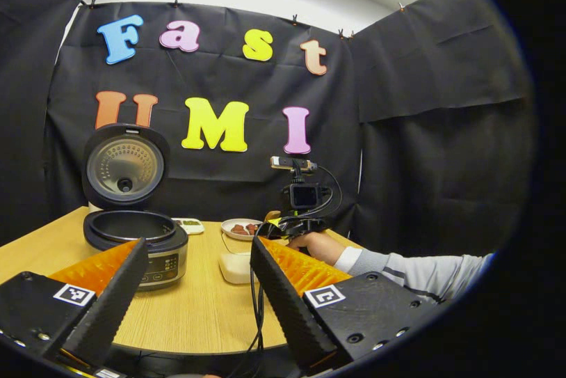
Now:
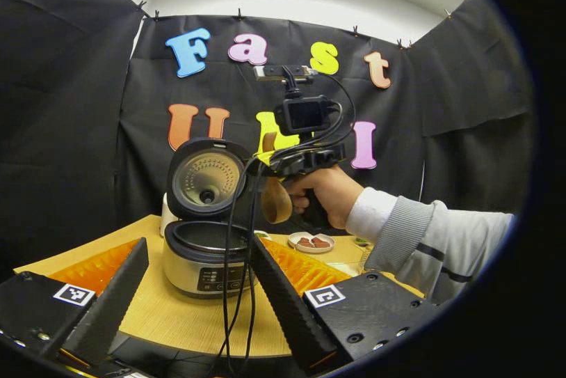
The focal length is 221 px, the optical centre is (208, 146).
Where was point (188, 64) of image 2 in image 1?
[118, 51]
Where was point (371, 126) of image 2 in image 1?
[304, 112]
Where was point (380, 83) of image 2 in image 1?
[316, 70]
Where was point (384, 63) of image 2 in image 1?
[321, 51]
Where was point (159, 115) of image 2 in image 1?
[86, 103]
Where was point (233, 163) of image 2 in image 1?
[148, 149]
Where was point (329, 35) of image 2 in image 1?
[267, 23]
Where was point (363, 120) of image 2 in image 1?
[295, 105]
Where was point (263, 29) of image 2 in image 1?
[198, 16]
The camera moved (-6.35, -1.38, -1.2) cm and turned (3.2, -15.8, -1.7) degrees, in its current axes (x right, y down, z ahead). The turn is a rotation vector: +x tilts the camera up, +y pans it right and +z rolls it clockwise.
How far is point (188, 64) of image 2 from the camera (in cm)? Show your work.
In image 1: (118, 51)
Lens distortion: too large to triangulate
Depth by eye: about 117.4 cm
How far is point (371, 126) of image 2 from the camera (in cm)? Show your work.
In image 1: (304, 112)
Lens distortion: too large to triangulate
Depth by eye: about 103.1 cm
